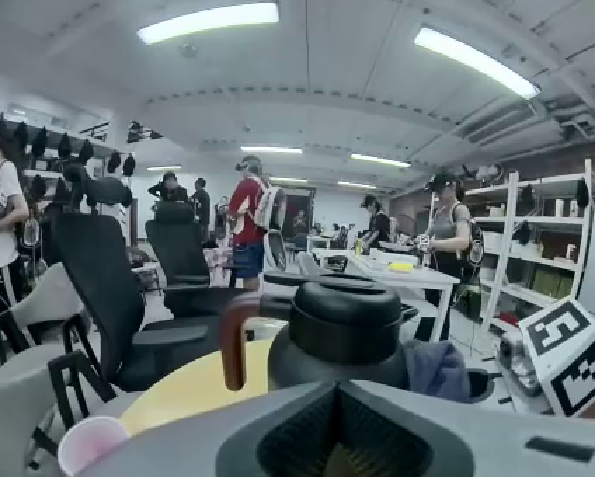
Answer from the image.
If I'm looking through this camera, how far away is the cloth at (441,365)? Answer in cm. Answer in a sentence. As far as I can tell, the cloth at (441,365) is 13.7 cm from the camera.
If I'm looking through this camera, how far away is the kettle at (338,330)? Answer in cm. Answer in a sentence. As far as I can tell, the kettle at (338,330) is 13.1 cm from the camera.
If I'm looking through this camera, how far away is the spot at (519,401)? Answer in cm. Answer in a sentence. As far as I can tell, the spot at (519,401) is 8.4 cm from the camera.
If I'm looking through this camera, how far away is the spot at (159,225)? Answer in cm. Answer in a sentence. As far as I can tell, the spot at (159,225) is 143.7 cm from the camera.
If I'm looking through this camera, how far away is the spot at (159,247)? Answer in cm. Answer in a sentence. As far as I can tell, the spot at (159,247) is 137.1 cm from the camera.
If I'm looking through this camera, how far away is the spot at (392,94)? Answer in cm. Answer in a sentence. As far as I can tell, the spot at (392,94) is 254.0 cm from the camera.
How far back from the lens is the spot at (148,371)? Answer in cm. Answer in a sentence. The depth of the spot at (148,371) is 60.5 cm.
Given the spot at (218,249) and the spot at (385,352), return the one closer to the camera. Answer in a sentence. Comparing the spot at (218,249) with the spot at (385,352), the nearer to the camera is the spot at (385,352).
